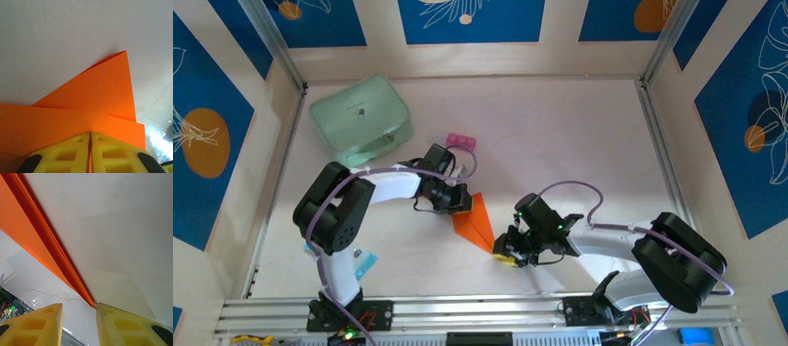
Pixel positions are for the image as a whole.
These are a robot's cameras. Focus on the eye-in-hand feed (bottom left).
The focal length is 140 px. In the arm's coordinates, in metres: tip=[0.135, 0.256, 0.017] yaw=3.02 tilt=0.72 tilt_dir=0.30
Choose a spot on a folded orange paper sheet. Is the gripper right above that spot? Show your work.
Folded orange paper sheet: pixel (17, 219)
Going straight down, the gripper lands at: (86, 303)
Error right in the image ≈ -0.057 m
Error up in the image ≈ 0.044 m
Image right, in the arm's axes = (cos(yaw), sin(yaw)) = (cos(3.02), sin(3.02)) = (-0.993, 0.121)
Image up, in the arm's axes = (-sin(yaw), cos(yaw)) = (-0.121, -0.993)
Move = error right × image right + error up × image up = -0.057 × (-0.993, 0.121) + 0.044 × (-0.121, -0.993) = (0.051, -0.051) m
Goal = tip + move = (0.135, 0.256) + (0.051, -0.051) = (0.186, 0.205) m
Length of the move = √(0.051² + (-0.051)²) = 0.072 m
Lined up (within 0.02 m)? 0.072 ≥ 0.02, so no
